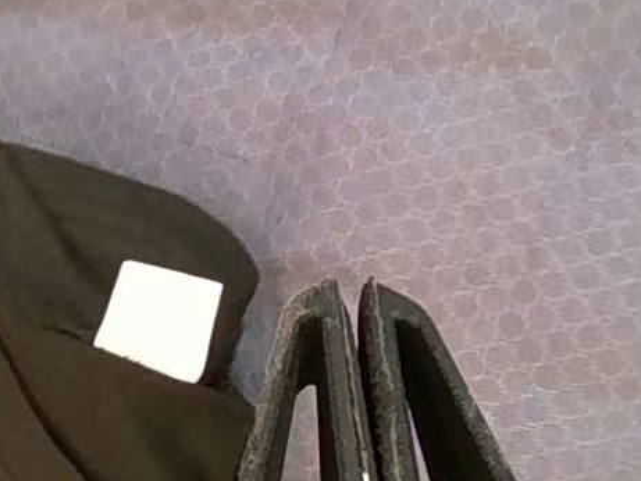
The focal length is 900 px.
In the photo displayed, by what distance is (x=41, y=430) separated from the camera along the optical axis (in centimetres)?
22.7

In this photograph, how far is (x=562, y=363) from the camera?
0.767 feet

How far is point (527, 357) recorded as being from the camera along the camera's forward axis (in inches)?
9.30

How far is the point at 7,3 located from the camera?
28.4 cm

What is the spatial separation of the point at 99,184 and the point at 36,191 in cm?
1.8

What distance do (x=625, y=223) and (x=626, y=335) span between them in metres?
0.029

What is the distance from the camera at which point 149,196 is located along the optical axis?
9.63 inches

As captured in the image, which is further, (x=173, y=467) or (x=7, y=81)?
(x=7, y=81)

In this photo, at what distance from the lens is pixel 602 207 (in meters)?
0.236

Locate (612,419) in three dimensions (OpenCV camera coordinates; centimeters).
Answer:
(7.4, 4.6, 22.9)

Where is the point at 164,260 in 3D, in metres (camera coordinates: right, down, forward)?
(-0.042, 0.006, 0.235)

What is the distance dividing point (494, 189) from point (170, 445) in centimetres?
10.9

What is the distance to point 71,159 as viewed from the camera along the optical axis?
253 mm

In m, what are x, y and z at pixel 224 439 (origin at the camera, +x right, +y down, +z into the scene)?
(-0.025, 0.051, 0.225)

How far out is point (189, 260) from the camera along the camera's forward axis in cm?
23.5

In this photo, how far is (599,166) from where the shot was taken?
0.237m

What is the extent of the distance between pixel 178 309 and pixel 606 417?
114 millimetres

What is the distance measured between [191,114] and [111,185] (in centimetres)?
3.5

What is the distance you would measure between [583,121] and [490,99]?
0.025m
